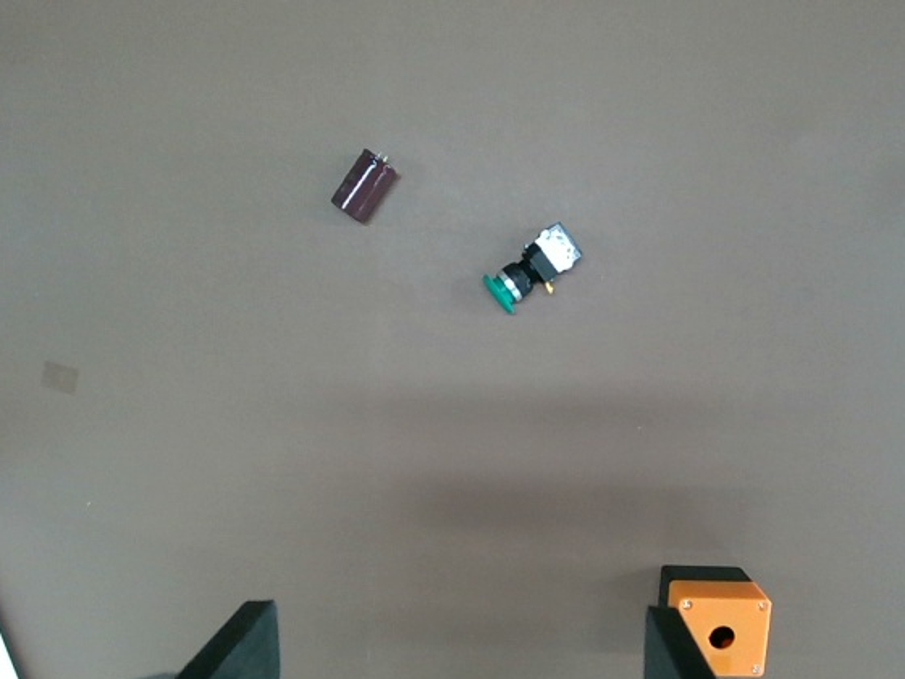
If this photo were turned upside down, would the orange cube at x=723, y=623 show up to the left or right of the dark purple cylinder at x=366, y=183?
a) left
b) right
Answer: a) left
Which side of the dark purple cylinder at x=366, y=183 would I tap, left or right as seen in the image, to move it farther from the green-capped button at x=527, y=275?
a) right
b) left
Answer: a) right
Nudge the orange cube at x=723, y=623 a little leftward in the picture: are the green-capped button at x=527, y=275 and the orange cube at x=723, y=623 then further apart or closer together?
a) further apart
b) closer together
Answer: b) closer together
